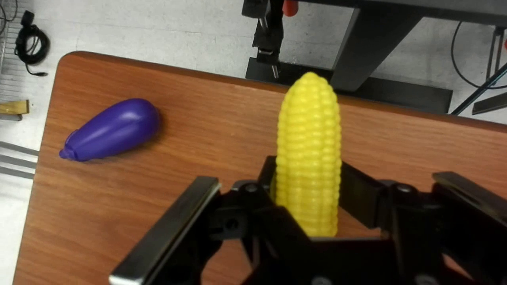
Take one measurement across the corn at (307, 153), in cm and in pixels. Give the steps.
Actual size ≈ 3.3 cm
Opposite edges: (276, 152), (340, 156)
Size in pixels = √((340 − 276)² + (156 − 152)²) = 64 px
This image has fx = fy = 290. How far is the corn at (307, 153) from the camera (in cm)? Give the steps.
Depth = focal length × actual size / size in pixels = 290 × 3.3 / 64 = 15.0 cm
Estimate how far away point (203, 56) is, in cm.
105.2
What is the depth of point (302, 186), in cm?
14.3
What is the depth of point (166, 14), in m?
1.084
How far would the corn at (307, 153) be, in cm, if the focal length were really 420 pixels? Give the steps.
Depth = focal length × actual size / size in pixels = 420 × 3.3 / 64 = 21.7 cm
